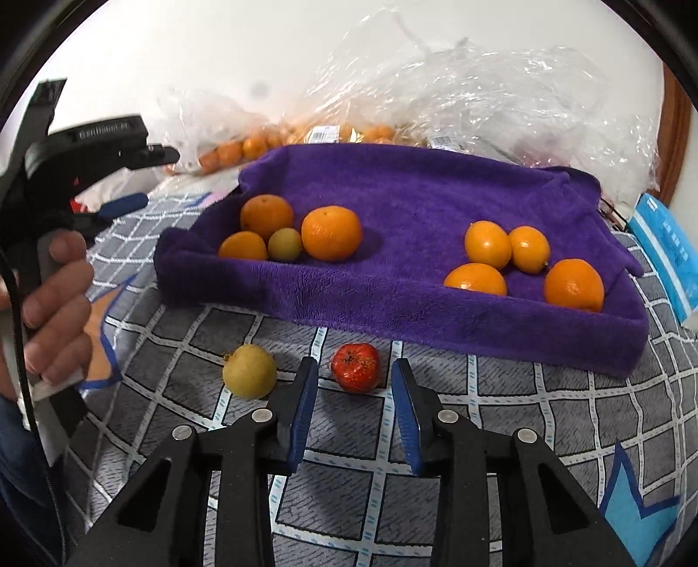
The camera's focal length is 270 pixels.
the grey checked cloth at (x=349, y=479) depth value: 10 centimeters.
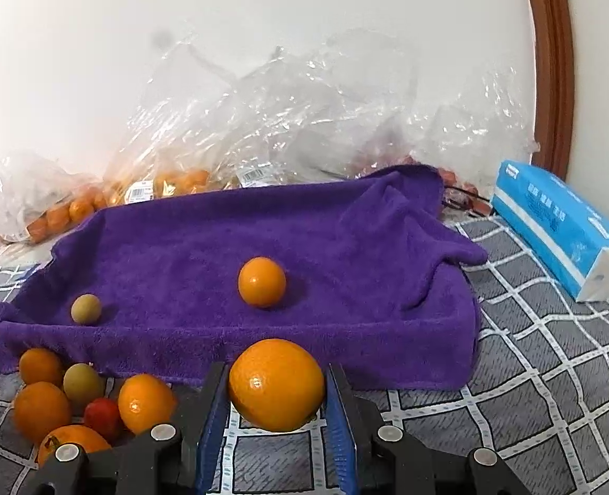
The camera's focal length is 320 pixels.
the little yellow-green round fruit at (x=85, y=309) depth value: 20 centimeters.
